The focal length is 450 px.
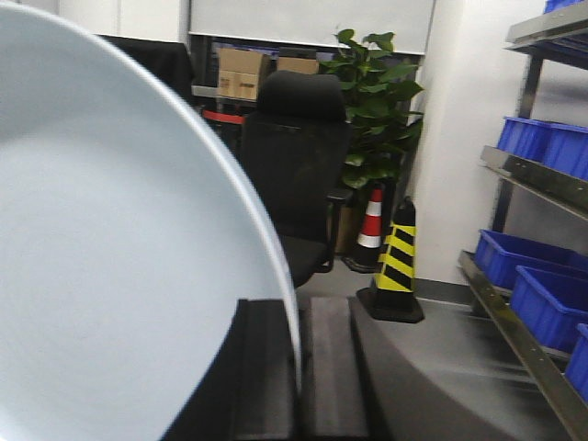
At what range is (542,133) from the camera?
1.759m

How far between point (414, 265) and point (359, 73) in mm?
1139

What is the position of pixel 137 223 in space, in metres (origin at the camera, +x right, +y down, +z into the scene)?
(-0.050, 0.007, 0.148)

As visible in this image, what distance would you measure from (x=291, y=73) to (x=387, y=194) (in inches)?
48.66

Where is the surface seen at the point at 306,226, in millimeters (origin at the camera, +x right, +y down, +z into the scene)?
(53, 101, 2013)

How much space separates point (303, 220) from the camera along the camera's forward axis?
2010 millimetres

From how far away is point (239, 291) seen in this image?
142 millimetres

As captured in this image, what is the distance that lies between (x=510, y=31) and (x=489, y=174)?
26.47 inches

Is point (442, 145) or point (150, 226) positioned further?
point (442, 145)

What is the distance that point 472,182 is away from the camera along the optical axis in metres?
2.381

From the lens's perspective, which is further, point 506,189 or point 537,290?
point 506,189

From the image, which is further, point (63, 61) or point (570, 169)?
point (570, 169)

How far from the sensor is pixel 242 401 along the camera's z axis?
0.077 m

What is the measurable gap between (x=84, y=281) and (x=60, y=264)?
0.036 ft

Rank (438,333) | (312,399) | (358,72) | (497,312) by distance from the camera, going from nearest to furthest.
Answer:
(312,399) < (497,312) < (438,333) < (358,72)

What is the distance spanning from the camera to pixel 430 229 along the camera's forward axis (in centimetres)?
249.0

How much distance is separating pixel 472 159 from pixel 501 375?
40.48 inches

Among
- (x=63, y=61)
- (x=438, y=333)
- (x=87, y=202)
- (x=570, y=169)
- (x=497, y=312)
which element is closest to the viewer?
(x=63, y=61)

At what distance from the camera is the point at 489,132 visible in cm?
231.3

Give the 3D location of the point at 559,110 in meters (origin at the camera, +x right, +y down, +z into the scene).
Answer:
(1.244, -0.434, 2.206)

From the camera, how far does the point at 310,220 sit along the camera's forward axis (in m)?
2.007

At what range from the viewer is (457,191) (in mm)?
2414

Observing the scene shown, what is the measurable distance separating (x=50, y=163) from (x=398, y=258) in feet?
7.414
